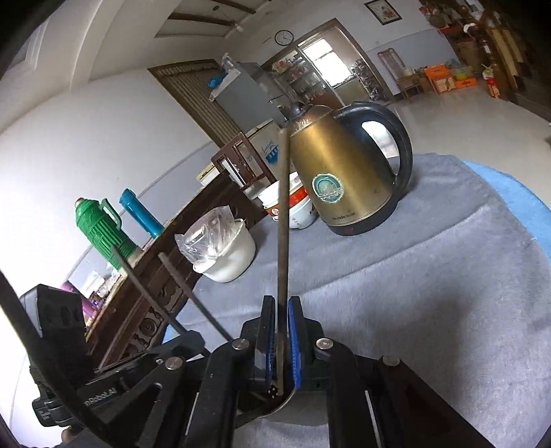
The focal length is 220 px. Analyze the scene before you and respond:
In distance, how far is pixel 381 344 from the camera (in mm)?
183

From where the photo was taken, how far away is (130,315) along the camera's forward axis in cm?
47.9

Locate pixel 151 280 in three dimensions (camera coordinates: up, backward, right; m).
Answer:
(-0.165, -0.566, -0.382)

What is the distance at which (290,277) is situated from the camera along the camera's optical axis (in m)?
0.38

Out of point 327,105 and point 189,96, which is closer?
point 189,96

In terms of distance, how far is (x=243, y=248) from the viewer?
1.657 feet

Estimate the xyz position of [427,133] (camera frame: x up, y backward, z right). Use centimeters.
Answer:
(94.9, -163.2, 149.9)

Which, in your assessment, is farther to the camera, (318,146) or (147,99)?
(147,99)

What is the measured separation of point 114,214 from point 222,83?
8.451 ft

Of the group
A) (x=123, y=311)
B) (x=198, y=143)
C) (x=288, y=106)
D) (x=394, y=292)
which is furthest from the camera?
(x=288, y=106)

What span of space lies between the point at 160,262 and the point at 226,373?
657 mm

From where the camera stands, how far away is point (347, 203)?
1.055 ft

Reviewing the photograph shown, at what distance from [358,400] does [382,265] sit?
25.4 centimetres

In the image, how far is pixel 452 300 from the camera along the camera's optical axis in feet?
0.52

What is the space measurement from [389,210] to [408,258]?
0.351 feet

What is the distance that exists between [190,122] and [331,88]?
289.2 centimetres

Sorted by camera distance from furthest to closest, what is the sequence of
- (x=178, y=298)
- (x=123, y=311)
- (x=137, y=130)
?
(x=137, y=130)
(x=178, y=298)
(x=123, y=311)

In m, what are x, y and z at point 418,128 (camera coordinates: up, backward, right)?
(1.092, -1.818, 1.545)

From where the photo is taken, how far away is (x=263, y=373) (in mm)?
63

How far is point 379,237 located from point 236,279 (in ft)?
1.14

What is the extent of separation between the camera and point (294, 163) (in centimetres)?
36.5

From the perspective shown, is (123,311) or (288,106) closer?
(123,311)

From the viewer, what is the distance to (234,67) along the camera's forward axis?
7.277 feet
